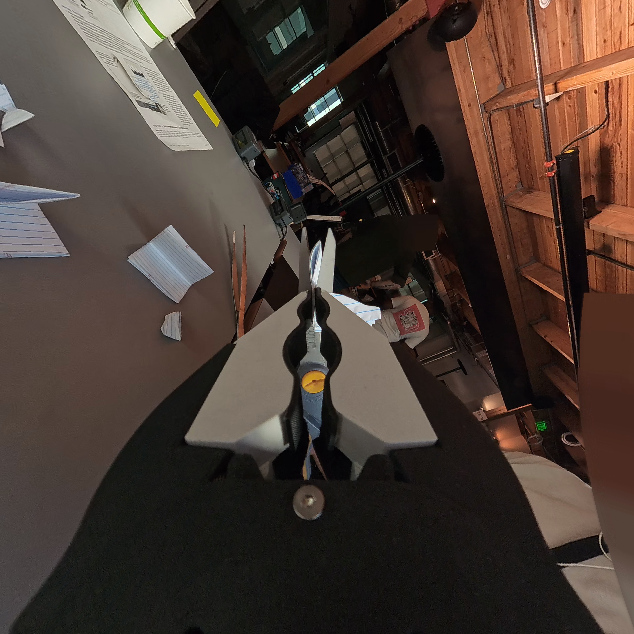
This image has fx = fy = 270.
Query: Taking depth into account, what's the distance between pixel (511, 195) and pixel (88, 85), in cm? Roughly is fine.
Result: Estimated: 488 cm.
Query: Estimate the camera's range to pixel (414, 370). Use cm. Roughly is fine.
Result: 8 cm from the camera.
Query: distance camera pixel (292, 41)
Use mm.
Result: I'd estimate 4905 mm.
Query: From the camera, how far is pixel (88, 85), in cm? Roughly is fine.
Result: Close to 33 cm.
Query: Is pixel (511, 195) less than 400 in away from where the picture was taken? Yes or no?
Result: yes
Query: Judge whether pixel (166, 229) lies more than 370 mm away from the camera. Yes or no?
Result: no
